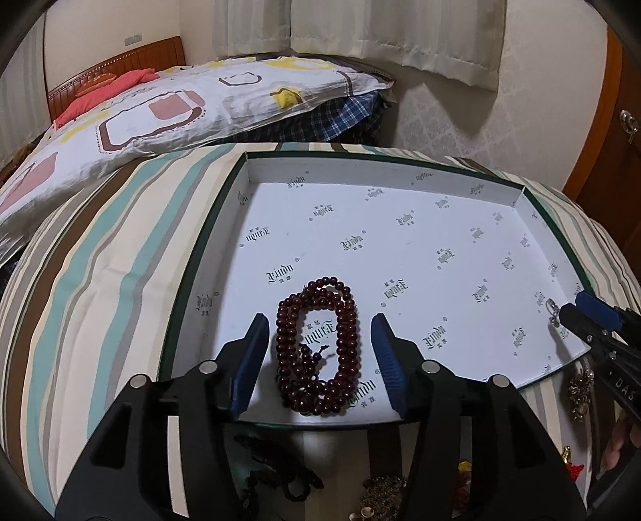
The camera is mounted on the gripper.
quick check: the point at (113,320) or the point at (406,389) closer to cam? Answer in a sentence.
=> The point at (406,389) is closer.
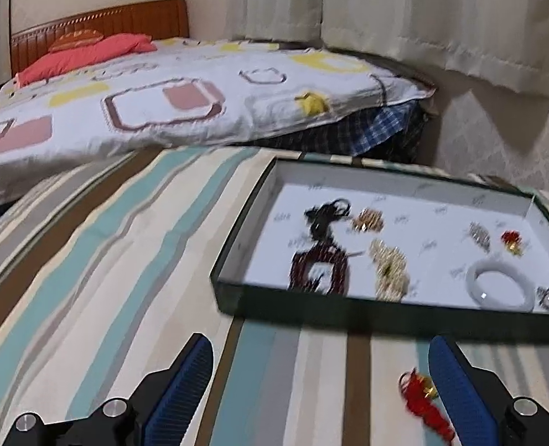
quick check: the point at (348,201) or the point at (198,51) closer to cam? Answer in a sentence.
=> The point at (348,201) is closer.
